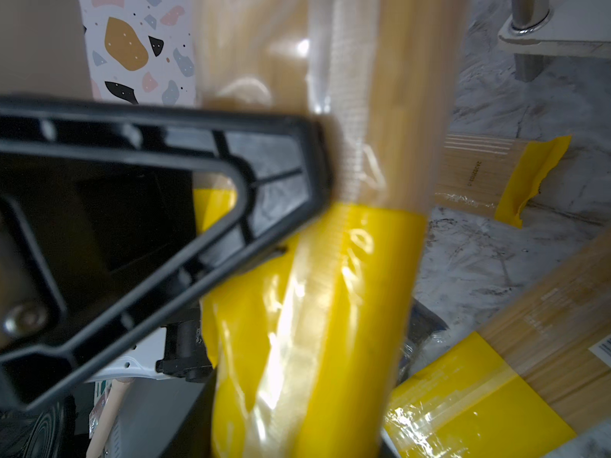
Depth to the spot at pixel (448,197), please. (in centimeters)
About 30.8 centimeters.

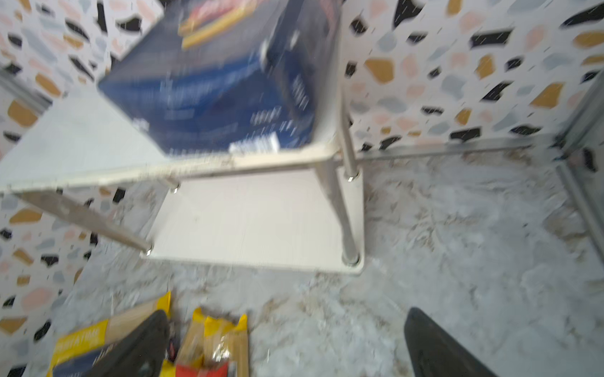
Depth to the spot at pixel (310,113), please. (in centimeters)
About 15.0 centimeters.

